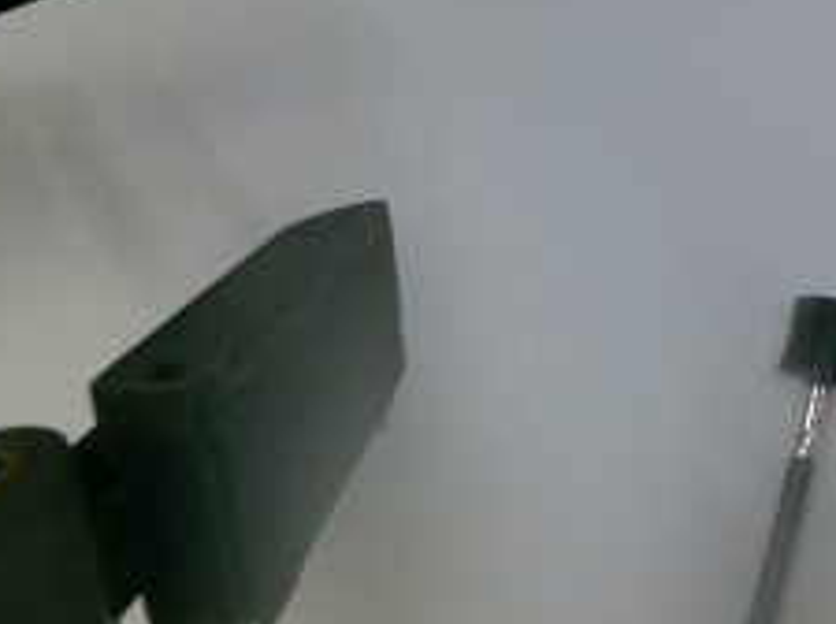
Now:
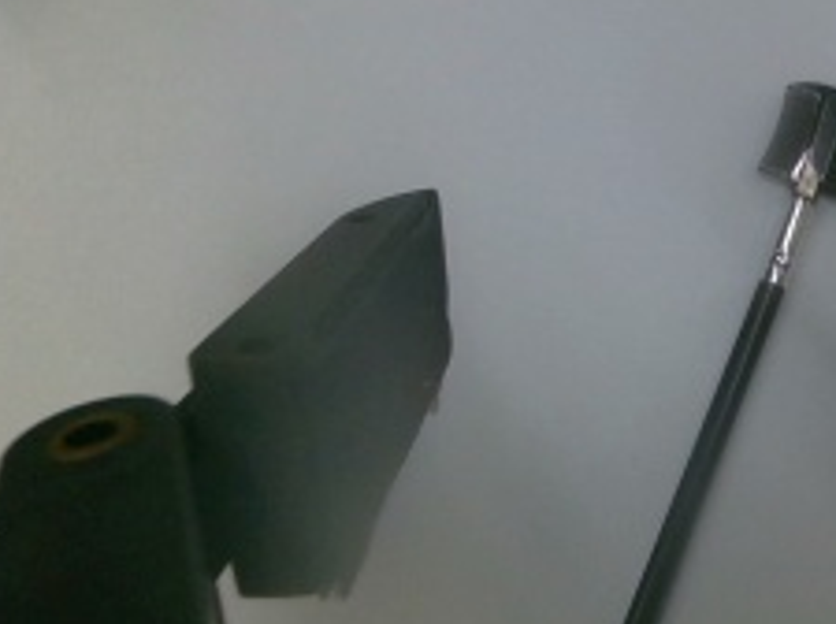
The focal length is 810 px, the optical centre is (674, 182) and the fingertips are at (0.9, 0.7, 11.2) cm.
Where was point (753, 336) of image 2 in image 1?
[792, 503]
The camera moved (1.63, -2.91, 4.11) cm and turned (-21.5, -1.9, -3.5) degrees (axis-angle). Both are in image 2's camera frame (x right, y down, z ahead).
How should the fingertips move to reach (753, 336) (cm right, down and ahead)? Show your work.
In image 1: (792, 503)
Lens distortion: small
With the camera's turn undone = (792, 503) rotated by (21.5, 1.9, 3.5) degrees = (801, 191)
Disparity in y = 191 - 336 = -145 px
Pixels from centre = 191 - 182 = 9 px
Depth = (focal length · move down - pixels from centre · move ahead) / disparity = (810 · (-2.91) - 9 · 4.11) / (-145) = (-2357.1 - 36.99) / (-145) = -2394.09 / (-145) = 16.5 cm
Right of the camera = (x - centre x) · depth / focal length = (753 - 674) · 16.5 / 810 = 1.6 cm
Down from the camera = (y - centre y) · depth / focal length = (336 - 182) · 16.5 / 810 = 3.1 cm
Offset = (right, down, depth) - fingertips = (1.6, 3.1, 16.5) - (0.9, 0.7, 11.2) = (0.7, 2.4, 5.3) cm
If I closed now, would that point be between the fingertips? no
